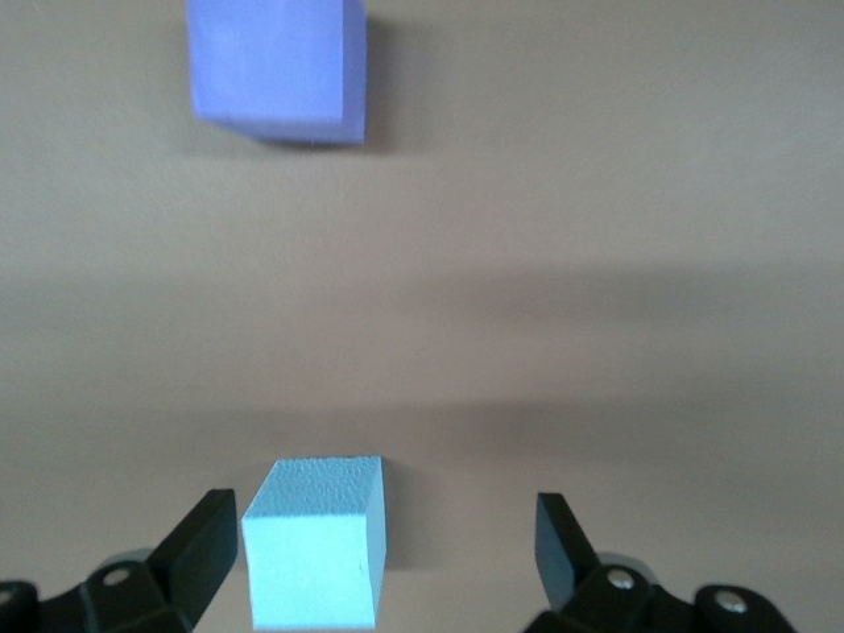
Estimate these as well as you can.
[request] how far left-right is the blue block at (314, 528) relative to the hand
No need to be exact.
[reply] Left: 38 millimeters.
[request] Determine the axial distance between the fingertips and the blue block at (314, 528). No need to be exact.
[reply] About 57 millimeters.
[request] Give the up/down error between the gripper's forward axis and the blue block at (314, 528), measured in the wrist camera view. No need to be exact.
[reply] Down: 40 millimeters.
